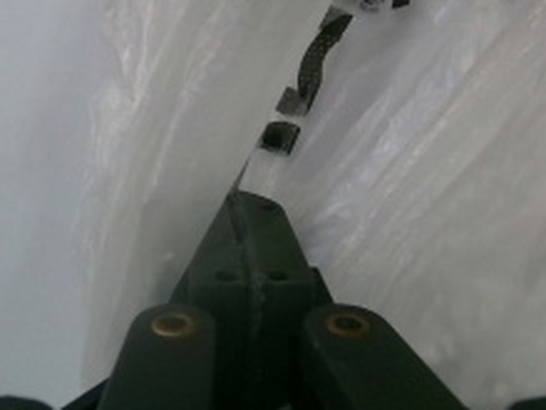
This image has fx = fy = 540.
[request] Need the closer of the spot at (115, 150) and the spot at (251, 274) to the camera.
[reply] The spot at (251, 274)
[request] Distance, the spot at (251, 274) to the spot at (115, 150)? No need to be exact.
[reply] 5 centimetres
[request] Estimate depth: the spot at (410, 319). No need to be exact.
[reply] 10 centimetres
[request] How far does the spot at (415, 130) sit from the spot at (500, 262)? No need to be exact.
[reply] 3 centimetres
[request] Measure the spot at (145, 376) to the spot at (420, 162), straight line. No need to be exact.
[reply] 7 centimetres
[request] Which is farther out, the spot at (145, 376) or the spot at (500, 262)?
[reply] The spot at (500, 262)
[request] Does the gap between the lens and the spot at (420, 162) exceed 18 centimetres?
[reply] No
